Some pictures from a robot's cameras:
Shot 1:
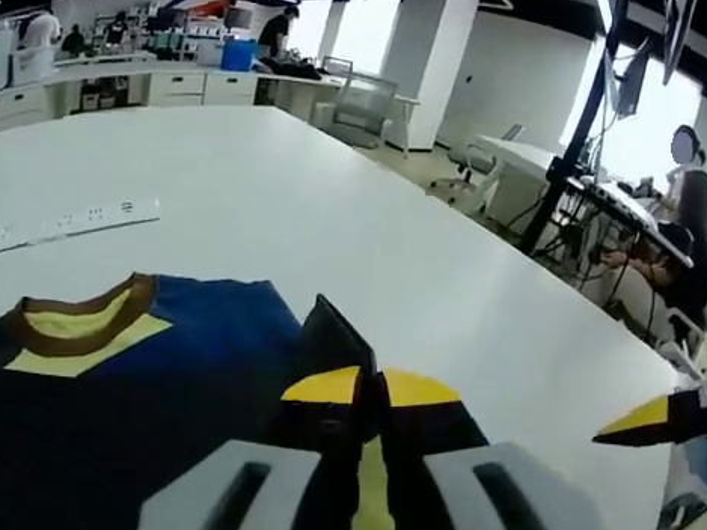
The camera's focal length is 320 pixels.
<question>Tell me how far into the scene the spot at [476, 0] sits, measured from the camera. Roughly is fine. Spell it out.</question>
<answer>three hundred four centimetres</answer>
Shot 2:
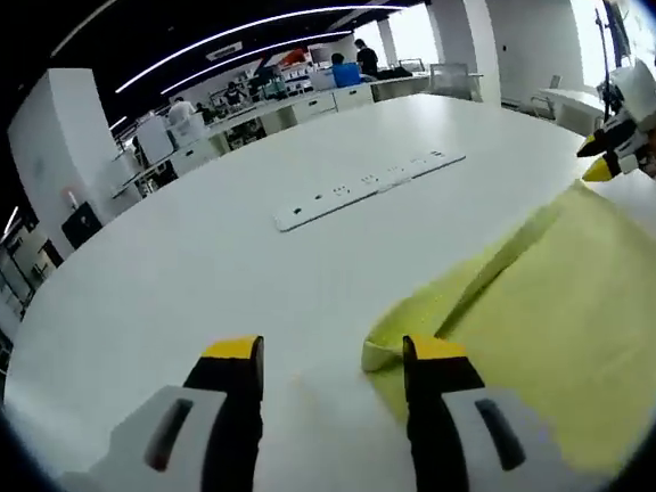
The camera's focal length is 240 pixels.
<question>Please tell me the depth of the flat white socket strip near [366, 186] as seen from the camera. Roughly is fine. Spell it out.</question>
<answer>thirty-one centimetres</answer>
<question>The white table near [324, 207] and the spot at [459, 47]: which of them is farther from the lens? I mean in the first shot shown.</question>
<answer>the spot at [459, 47]</answer>
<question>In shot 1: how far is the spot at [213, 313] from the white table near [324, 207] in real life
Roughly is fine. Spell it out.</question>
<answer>twenty-four centimetres</answer>
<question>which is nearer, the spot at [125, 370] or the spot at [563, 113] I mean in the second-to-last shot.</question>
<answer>the spot at [125, 370]</answer>
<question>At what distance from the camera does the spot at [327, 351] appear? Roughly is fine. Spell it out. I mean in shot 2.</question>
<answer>fifteen centimetres</answer>
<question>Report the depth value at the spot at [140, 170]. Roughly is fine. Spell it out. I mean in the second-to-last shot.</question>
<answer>thirty-eight centimetres</answer>
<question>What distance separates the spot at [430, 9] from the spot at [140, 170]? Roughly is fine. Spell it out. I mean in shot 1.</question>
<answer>four hundred twenty-eight centimetres</answer>
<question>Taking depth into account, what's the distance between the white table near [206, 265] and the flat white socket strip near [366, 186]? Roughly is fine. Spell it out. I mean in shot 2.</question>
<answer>twenty-three centimetres</answer>
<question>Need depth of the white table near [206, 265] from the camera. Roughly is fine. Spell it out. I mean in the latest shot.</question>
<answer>twenty-seven centimetres</answer>
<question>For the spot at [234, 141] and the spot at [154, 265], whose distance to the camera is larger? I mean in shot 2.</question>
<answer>the spot at [234, 141]</answer>
